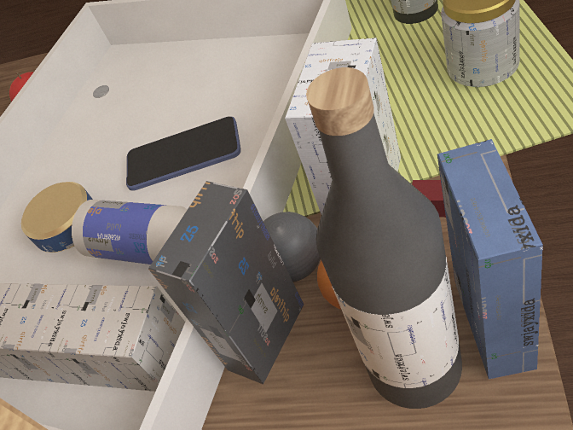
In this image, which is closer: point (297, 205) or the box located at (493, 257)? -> the box located at (493, 257)
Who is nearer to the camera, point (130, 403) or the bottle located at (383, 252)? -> the bottle located at (383, 252)
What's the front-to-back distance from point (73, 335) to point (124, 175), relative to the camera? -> approximately 0.230 meters
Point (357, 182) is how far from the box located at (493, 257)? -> approximately 0.105 meters
